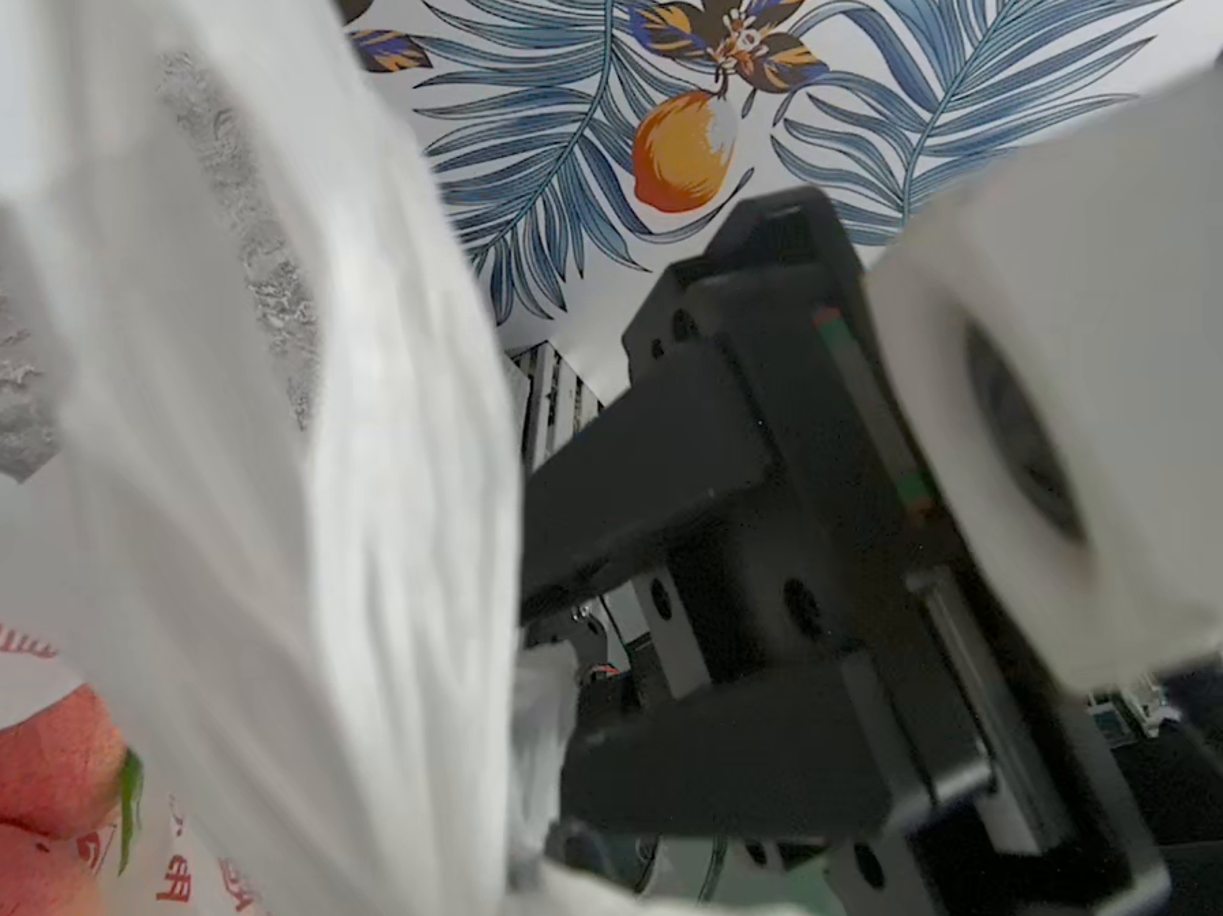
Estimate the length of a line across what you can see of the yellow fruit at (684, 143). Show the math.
Real size: about 7.7 cm
Opposite edges: (684, 93), (684, 211)
Size in pixels = 211 - 93 = 118 px
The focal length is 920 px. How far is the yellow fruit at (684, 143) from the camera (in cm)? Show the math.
Distance from the camera = focal length * real size / size in pixels = 920 * 7.7 / 118 = 60.0 cm
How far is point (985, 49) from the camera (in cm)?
55.8
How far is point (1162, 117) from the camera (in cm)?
6.4
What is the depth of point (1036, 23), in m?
0.547
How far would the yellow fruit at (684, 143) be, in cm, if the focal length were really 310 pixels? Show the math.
Distance from the camera = focal length * real size / size in pixels = 310 * 7.7 / 118 = 20.2 cm
